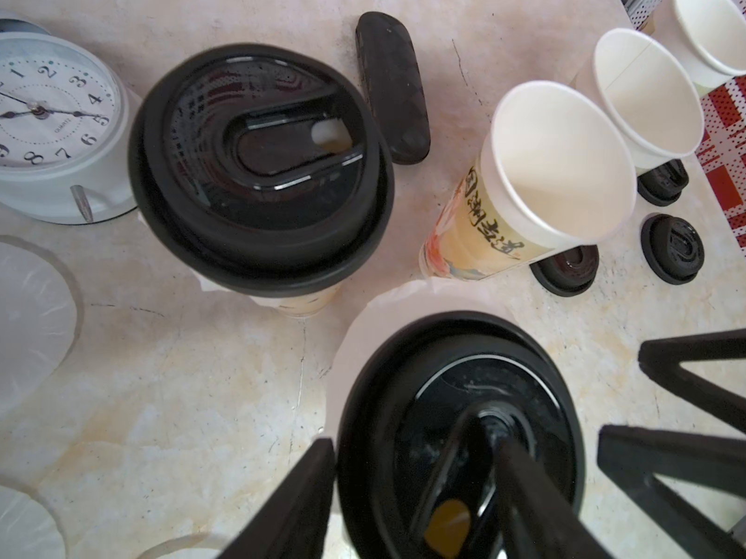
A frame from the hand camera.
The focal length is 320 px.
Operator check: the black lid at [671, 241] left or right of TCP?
My answer: right.

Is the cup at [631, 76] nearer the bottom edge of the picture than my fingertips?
Nope.

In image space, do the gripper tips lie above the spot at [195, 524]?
Yep.

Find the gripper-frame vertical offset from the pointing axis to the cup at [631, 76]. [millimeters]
For the arm to point straight at the cup at [631, 76], its up/down shift in the gripper frame is 106 millimeters up.

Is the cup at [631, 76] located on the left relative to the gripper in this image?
nope

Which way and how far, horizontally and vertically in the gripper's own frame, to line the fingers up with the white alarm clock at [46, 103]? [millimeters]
The gripper should go 250 millimeters left and 89 millimeters up.

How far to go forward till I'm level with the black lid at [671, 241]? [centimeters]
Something like 30.7 centimeters.

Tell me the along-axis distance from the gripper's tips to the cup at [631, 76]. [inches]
The cup at [631, 76]: 7.8 inches.

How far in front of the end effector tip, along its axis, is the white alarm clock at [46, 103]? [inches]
About 7.0 inches.

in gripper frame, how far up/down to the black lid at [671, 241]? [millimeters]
The up/down move of the end effector in its own frame that lines it up with the black lid at [671, 241] is 54 millimeters down.

